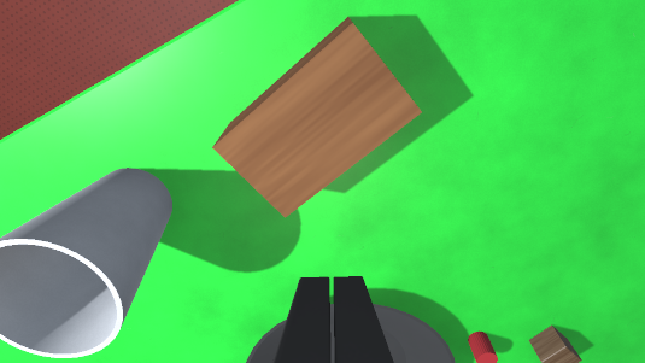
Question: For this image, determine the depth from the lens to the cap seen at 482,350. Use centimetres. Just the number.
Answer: 34.1

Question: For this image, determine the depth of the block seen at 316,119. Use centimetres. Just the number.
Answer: 22.9

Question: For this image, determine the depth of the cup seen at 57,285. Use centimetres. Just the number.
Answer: 25.3

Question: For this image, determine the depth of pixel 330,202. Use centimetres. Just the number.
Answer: 30.6

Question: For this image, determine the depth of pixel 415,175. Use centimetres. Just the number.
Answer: 29.6

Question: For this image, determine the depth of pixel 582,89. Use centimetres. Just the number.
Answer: 26.8

